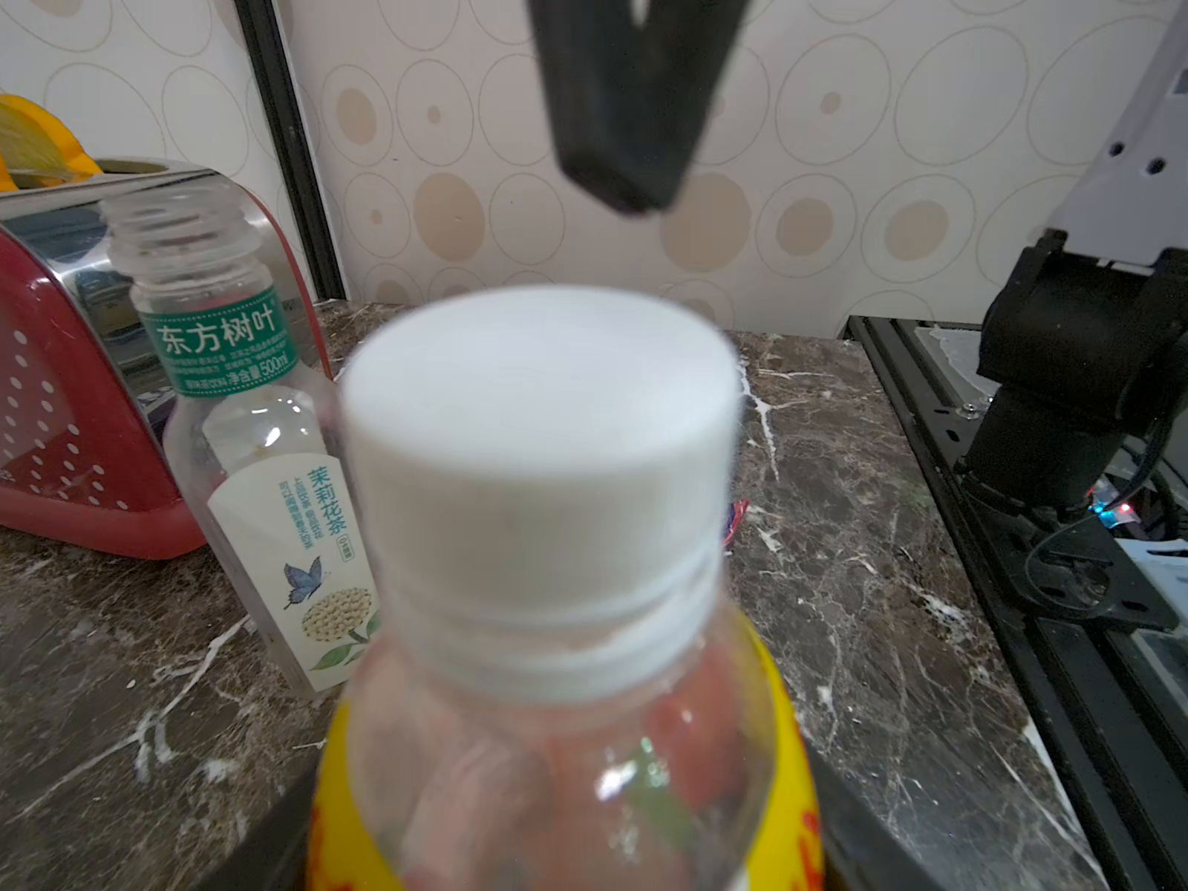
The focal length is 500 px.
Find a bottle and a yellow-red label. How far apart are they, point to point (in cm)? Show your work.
Bottle: pixel (251, 431), depth ~ 17.2 cm
Yellow-red label: pixel (785, 855), depth ~ 6.2 cm
Offset across the image ~ 14.6 cm
Depth offset = 17.2 - 6.2 = 11.0 cm
Straight-line distance = sqrt(offset across the image**2 + depth offset**2) = sqrt(14.6**2 + 11.0**2) = 18.3 cm
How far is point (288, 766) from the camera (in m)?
0.083
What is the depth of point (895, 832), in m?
0.072
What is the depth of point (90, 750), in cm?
22.5
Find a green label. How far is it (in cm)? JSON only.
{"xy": [226, 350], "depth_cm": 16.1}
